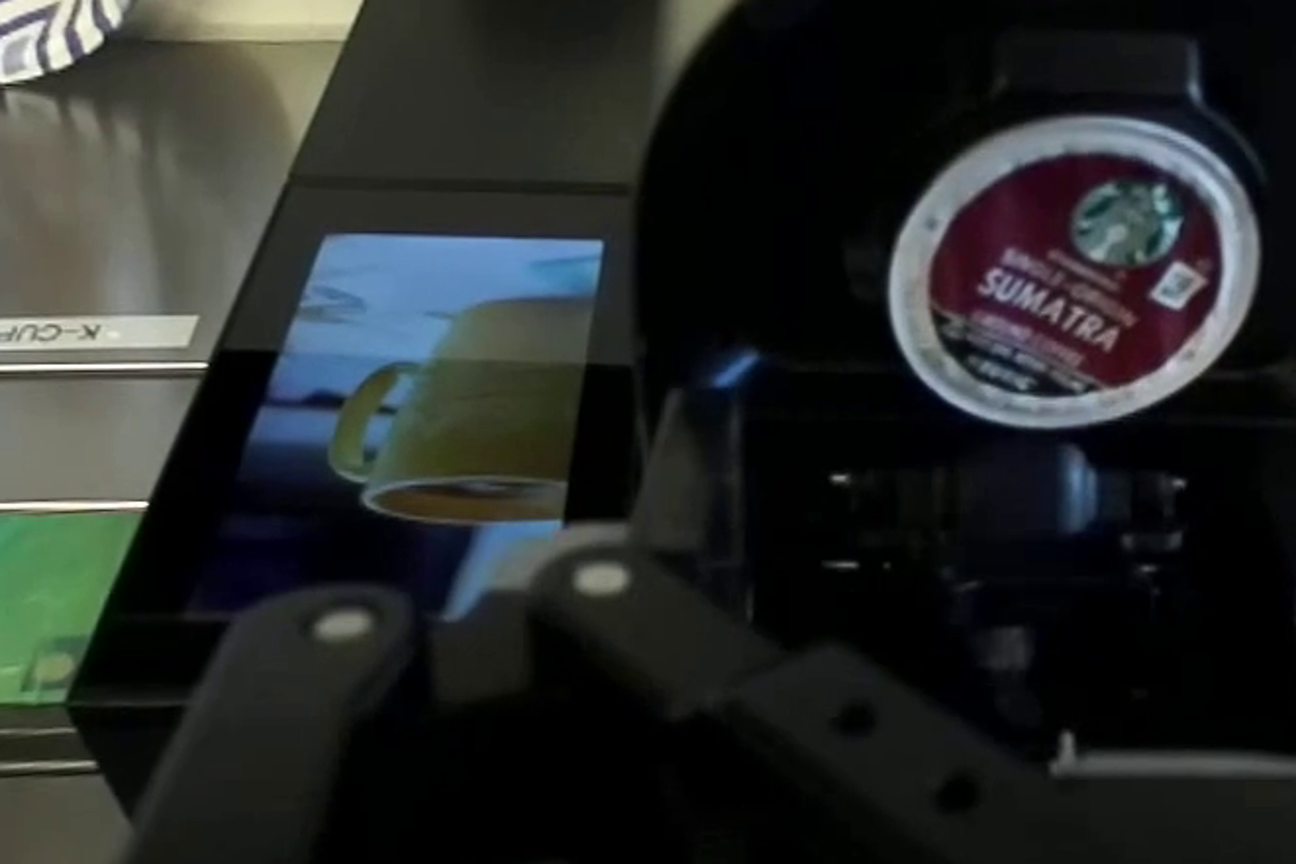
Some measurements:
To pick up the coffee pod, how wide is it across?
Around 5.1 centimeters
how far away is the coffeemaker chamber from the camera in this shot
Around 19.5 centimeters
